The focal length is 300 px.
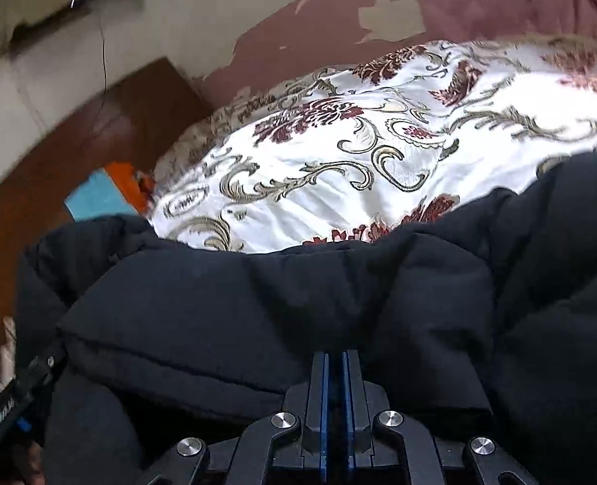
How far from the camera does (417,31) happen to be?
0.748 m

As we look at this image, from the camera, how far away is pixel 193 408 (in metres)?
0.100

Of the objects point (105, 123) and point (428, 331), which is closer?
point (428, 331)

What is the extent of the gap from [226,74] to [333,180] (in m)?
1.248

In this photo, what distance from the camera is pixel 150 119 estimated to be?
1.151 m

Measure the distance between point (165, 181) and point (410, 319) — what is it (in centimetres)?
111.9

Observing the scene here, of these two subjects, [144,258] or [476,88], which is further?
[476,88]

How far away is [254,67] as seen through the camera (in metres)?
1.156

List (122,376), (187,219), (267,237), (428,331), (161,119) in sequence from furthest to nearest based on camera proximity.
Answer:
(161,119), (187,219), (267,237), (122,376), (428,331)

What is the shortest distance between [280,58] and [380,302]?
4.079 ft

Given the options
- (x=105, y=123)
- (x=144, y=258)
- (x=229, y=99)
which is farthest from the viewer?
(x=229, y=99)

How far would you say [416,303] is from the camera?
98 mm

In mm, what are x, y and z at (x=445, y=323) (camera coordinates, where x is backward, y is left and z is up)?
(-88, -48, -26)

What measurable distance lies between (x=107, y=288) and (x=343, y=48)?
109.7 cm

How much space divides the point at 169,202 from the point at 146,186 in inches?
26.30

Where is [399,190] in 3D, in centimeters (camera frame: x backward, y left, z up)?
(-28.3, -9.8, 5.3)

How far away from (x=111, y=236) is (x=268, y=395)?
7.24 inches

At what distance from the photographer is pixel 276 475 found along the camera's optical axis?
0.190ft

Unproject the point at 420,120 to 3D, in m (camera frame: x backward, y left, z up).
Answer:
(-0.359, -0.156, 0.168)

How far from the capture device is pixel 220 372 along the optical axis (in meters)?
0.108

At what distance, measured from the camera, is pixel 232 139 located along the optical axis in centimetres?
48.6

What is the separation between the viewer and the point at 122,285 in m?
0.152

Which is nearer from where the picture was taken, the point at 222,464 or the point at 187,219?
the point at 222,464
